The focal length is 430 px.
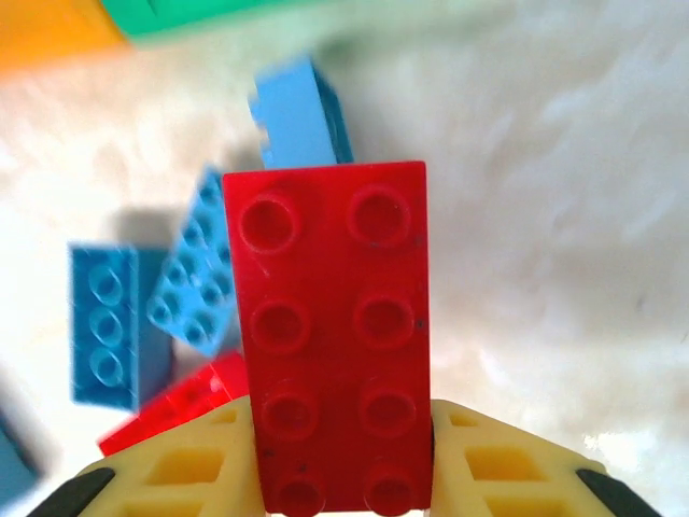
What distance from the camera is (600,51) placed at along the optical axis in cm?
13.6

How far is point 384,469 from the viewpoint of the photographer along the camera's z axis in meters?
0.07

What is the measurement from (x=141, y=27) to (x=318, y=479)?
5.87 inches

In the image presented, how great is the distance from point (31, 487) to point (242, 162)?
186mm

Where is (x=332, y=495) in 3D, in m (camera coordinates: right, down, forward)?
(-0.002, 0.042, 0.077)

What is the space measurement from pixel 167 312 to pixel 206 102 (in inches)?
3.39

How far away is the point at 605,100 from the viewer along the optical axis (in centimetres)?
13.6

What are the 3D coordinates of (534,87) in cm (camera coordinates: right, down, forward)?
(6.4, -5.9, 14.1)

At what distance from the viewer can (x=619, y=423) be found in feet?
0.46

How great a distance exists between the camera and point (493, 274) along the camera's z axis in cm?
14.7

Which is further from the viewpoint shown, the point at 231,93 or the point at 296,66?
the point at 231,93

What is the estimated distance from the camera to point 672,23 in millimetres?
131

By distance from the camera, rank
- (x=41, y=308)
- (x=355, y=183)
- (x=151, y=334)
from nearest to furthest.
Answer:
(x=355, y=183), (x=151, y=334), (x=41, y=308)

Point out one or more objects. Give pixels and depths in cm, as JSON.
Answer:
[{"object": "red brick", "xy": [335, 324], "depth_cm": 6.9}]

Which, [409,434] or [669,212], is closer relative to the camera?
[409,434]

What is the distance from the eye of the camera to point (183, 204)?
17.7 centimetres

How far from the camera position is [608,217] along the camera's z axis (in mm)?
138

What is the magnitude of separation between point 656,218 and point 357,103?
0.352ft
